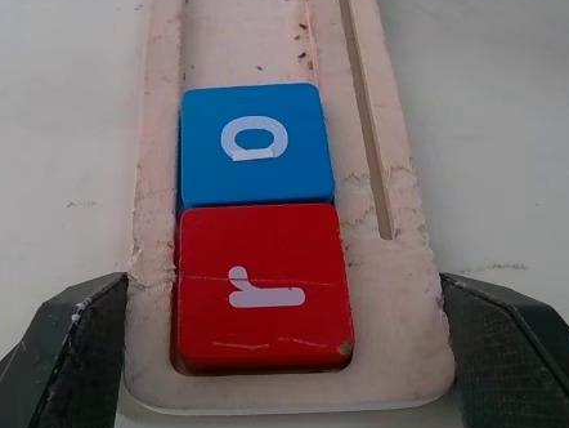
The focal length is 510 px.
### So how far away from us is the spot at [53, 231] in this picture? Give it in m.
0.103

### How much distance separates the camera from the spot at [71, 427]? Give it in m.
0.064

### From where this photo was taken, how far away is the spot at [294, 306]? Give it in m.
0.090

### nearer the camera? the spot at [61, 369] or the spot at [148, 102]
spot at [61, 369]

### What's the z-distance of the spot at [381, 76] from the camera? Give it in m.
0.124

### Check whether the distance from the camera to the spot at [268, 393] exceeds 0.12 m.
no

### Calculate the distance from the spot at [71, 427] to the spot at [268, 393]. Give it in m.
0.035

